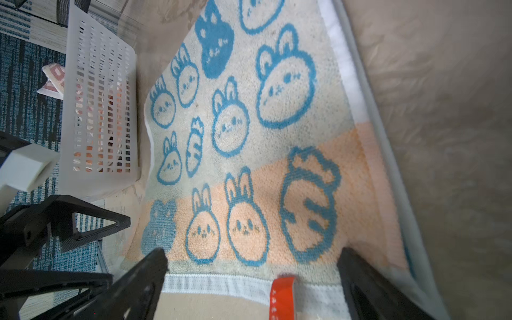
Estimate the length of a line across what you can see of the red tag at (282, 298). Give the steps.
Physical span ≈ 1.4 cm
Edges: (270, 298), (293, 298)
Span in pixels = 293 - 270 = 23 px
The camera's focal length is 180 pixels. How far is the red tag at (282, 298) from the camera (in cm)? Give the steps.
Distance = focal length × physical span / span in pixels = 180 × 1.4 / 23 = 11.0 cm
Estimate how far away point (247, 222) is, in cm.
14.3
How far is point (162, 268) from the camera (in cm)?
9.2
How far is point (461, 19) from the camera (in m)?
0.073
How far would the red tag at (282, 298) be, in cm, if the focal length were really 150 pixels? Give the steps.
Distance = focal length × physical span / span in pixels = 150 × 1.4 / 23 = 9.1 cm
